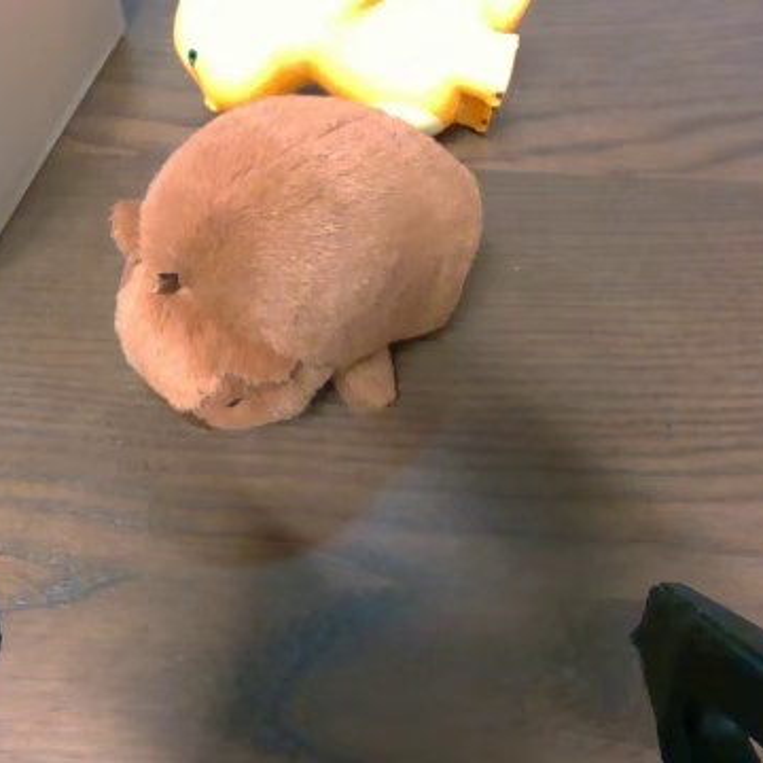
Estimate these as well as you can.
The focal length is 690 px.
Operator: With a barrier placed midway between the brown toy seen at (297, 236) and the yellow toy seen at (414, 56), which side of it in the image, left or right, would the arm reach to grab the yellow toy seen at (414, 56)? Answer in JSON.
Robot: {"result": "right"}
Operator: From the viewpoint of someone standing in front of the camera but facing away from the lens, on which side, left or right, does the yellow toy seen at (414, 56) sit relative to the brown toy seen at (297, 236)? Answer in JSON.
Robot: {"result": "right"}
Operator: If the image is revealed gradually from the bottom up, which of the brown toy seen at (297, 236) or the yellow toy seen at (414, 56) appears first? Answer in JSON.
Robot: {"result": "the brown toy"}
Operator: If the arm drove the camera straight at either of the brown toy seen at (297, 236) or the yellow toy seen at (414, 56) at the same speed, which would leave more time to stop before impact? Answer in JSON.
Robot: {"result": "the yellow toy"}
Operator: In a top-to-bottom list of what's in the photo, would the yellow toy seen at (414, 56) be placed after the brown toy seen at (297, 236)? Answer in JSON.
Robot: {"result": "no"}
